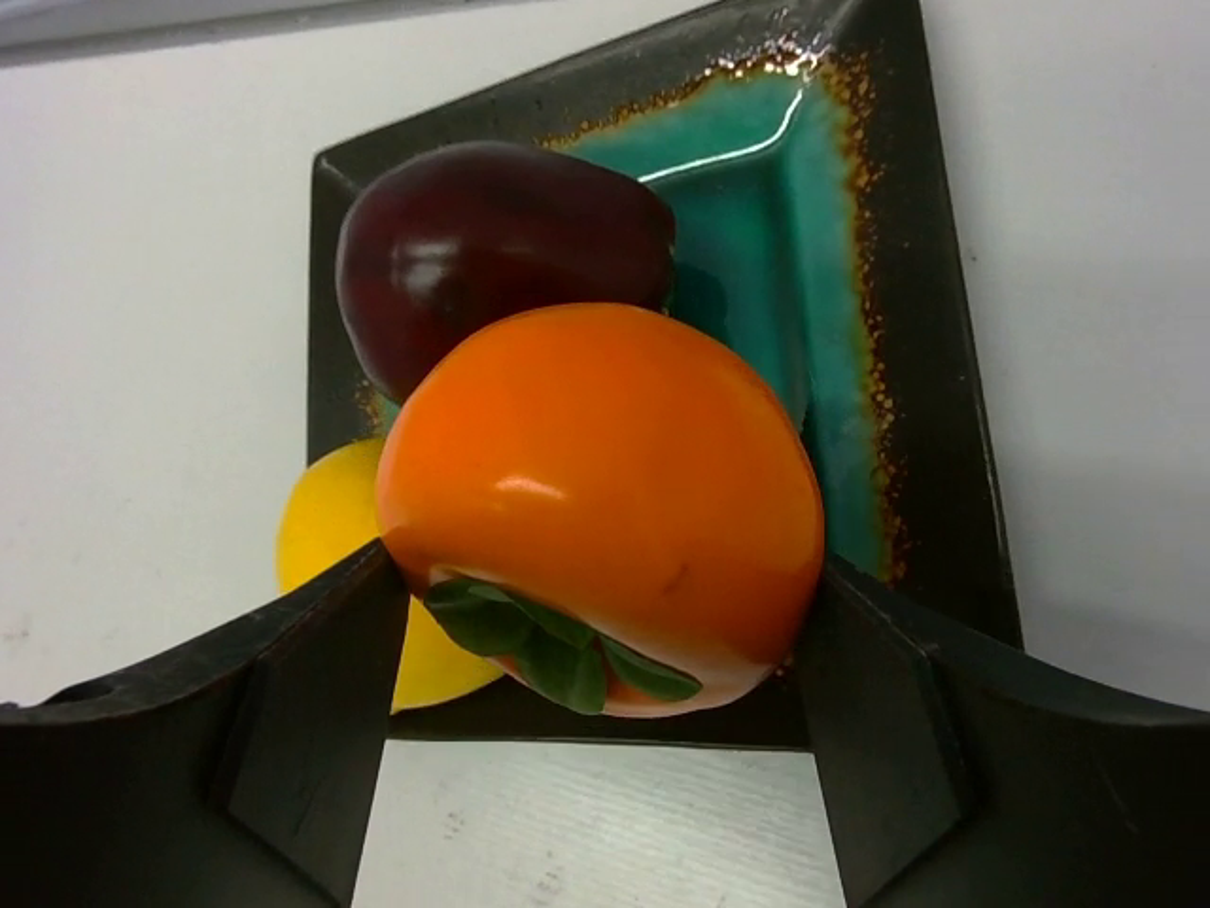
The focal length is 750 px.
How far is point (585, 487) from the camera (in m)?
0.11
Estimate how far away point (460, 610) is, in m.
0.13
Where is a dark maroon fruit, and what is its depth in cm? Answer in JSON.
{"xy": [492, 237], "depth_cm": 16.5}
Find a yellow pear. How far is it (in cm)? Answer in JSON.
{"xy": [326, 521], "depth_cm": 17.9}
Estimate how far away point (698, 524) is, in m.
0.11
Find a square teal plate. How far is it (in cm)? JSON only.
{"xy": [785, 209], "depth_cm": 20.7}
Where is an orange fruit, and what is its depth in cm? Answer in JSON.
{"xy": [596, 492], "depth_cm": 10.8}
